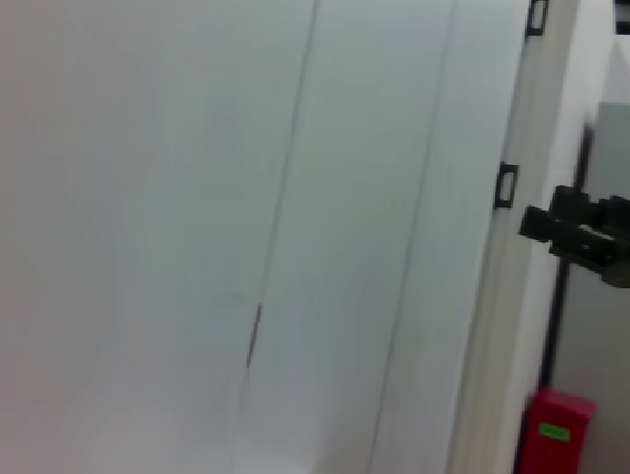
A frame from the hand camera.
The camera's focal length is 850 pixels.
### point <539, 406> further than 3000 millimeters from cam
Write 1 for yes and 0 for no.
0

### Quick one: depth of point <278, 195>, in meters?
0.567 meters

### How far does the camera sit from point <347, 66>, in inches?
24.6 inches

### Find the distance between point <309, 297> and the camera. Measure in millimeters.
648 millimeters

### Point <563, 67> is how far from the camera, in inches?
51.0 inches

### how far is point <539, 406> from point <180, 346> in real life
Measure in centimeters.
114.6 centimeters

